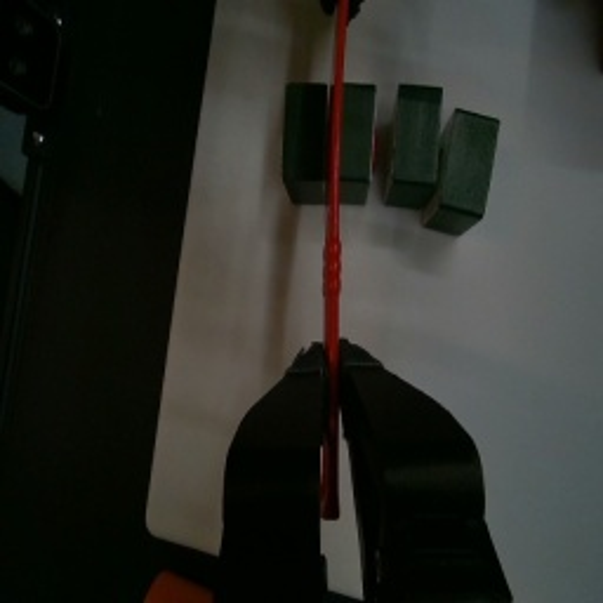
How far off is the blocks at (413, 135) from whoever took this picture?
16cm
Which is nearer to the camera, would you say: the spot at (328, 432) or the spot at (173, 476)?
the spot at (328, 432)
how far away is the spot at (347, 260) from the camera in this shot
20cm
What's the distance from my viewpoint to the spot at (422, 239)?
20cm
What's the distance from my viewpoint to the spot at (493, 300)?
19cm
